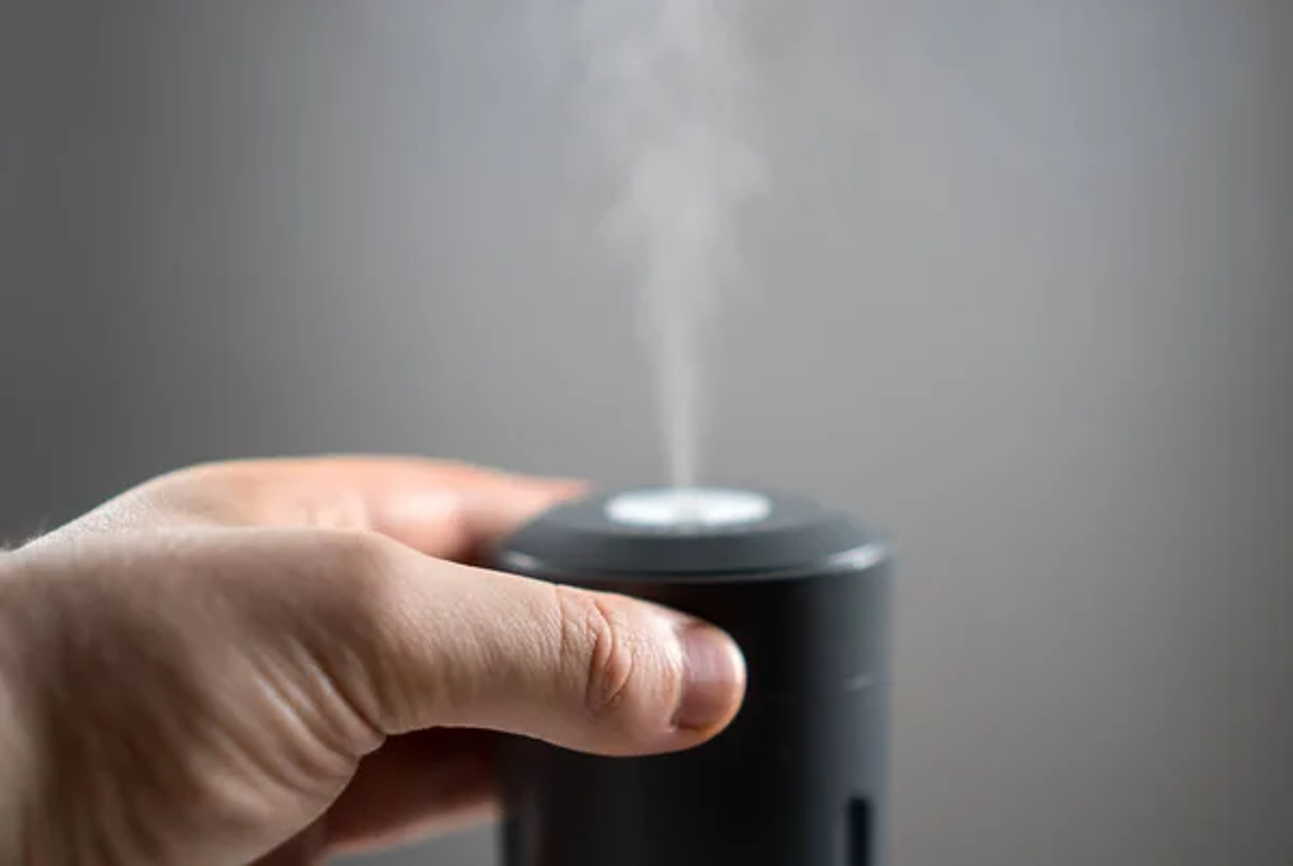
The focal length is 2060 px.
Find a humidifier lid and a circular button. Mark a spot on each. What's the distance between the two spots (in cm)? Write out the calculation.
Humidifier lid: pixel (690, 535), depth ≈ 35.0 cm
Circular button: pixel (688, 509), depth ≈ 37.1 cm
Gap in the image plane ≈ 0.4 cm
Depth gap = 37.1 - 35.0 = 2.1 cm
Distance = √(gap in the image plane² + depth gap²) = √(0.4² + 2.1²) = 2.1 cm
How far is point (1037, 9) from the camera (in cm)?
52.9
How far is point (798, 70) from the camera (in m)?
0.548
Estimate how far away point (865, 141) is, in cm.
54.8
